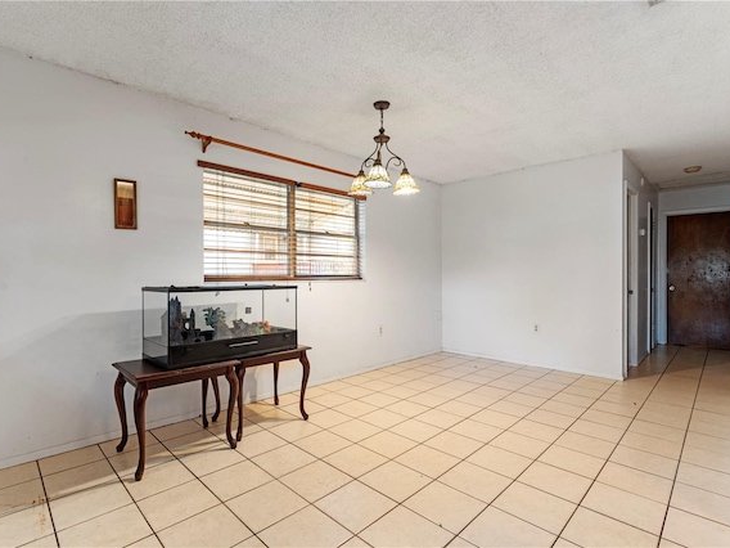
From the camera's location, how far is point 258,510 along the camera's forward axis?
2.03 metres

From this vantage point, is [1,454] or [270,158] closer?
[1,454]

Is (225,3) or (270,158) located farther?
(270,158)

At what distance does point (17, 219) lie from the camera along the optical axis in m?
2.45

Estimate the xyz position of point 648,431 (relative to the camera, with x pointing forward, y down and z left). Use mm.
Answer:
(3052, 1158, -2081)

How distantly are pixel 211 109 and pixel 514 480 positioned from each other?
3458 millimetres

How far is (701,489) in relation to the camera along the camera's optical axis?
7.41ft

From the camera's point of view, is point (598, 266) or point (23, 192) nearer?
point (23, 192)

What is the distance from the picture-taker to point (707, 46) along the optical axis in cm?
247

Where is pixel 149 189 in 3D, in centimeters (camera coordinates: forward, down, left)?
(302, -64, 163)

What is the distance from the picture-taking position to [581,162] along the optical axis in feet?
15.6

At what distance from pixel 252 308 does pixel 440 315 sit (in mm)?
3318

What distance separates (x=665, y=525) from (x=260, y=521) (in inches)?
75.0

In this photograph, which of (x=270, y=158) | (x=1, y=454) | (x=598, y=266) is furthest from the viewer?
(x=598, y=266)

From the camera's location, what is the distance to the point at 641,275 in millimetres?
5533

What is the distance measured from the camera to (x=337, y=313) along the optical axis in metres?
4.43

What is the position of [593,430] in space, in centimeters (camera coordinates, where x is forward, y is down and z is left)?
(308, 116, -170)

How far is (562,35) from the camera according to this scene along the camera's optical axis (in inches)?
92.1

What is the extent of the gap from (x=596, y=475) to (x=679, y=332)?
5.63 metres

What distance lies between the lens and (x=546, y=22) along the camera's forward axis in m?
2.22

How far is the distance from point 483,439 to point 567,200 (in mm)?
3230

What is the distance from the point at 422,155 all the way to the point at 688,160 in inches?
125

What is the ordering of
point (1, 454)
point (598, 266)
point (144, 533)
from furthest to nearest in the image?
point (598, 266) > point (1, 454) > point (144, 533)
